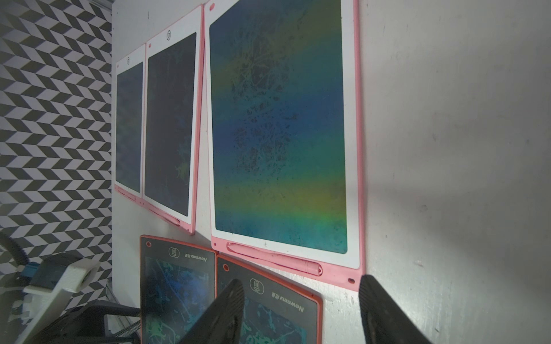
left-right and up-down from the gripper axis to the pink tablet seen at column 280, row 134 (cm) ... left 0.3 / up 4.0
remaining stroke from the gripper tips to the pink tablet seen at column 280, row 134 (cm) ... 11.3
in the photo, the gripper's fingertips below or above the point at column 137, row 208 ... below
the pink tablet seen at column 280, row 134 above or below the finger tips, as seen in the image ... above
